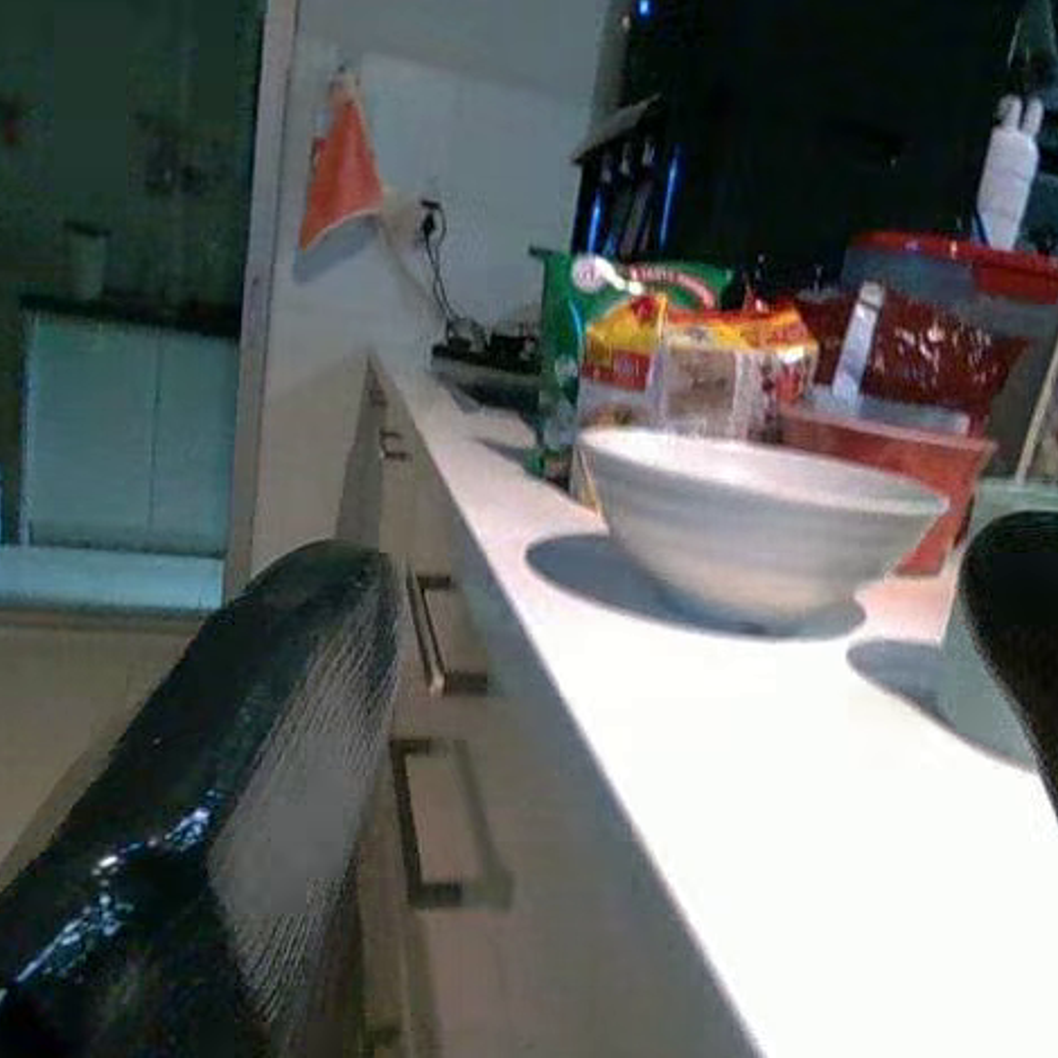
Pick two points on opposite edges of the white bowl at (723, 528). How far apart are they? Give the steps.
True size ≈ 12.4 cm
Opposite edges: (600, 506), (899, 561)
Apparent size = √((899 - 600)² + (561 - 506)²) = 304 px
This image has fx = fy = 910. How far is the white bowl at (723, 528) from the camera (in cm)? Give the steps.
Distance from the camera = focal length · true size / apparent size = 910 · 12.4 / 304 = 37.1 cm
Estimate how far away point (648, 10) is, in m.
0.799
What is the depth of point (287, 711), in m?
0.068
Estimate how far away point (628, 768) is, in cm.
24.5
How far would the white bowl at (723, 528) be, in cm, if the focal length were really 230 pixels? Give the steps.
Distance from the camera = focal length · true size / apparent size = 230 · 12.4 / 304 = 9.4 cm
